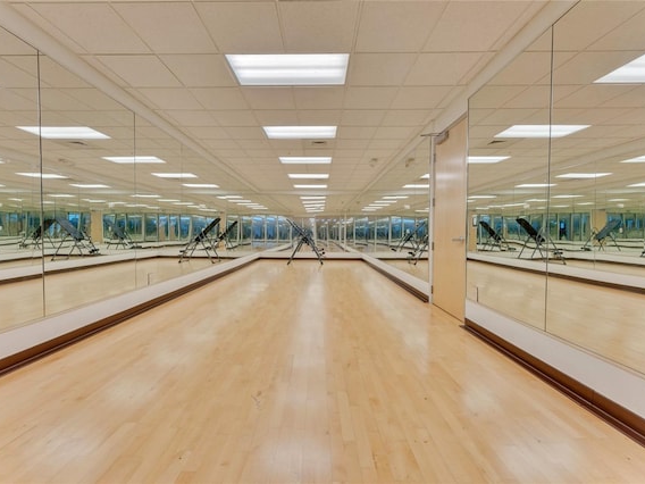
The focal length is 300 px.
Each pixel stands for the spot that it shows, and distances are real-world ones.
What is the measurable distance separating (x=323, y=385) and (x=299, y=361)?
45 centimetres

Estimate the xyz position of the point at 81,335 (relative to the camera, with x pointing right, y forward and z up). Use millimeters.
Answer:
(-2479, 2987, -961)

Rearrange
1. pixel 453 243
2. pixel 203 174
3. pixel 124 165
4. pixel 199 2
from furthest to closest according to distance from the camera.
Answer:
pixel 203 174 → pixel 124 165 → pixel 453 243 → pixel 199 2

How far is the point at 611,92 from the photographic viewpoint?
3323 mm

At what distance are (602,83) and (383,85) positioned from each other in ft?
7.28

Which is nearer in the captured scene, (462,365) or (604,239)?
(462,365)

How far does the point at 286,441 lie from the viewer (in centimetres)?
154

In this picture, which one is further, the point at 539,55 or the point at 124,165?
the point at 124,165

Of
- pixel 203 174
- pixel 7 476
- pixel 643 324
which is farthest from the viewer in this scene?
pixel 203 174

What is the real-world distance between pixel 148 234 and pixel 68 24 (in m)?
5.09

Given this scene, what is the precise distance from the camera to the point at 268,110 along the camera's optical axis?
13.2 ft

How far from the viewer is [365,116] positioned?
4.27 m

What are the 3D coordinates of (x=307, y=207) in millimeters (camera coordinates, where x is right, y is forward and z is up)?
(-861, 16170, 1877)

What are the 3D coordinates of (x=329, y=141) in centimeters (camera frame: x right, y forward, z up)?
(12, 537, 181)

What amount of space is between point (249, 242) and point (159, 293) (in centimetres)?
617

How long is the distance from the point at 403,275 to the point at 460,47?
14.1 ft

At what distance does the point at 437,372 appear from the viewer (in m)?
2.41

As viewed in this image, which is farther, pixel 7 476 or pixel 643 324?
pixel 643 324

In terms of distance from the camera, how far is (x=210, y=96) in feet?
11.9

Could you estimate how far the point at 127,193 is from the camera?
607 centimetres

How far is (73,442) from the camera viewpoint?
4.93 ft

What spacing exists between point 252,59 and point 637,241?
16.9ft

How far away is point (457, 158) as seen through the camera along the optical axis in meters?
4.05
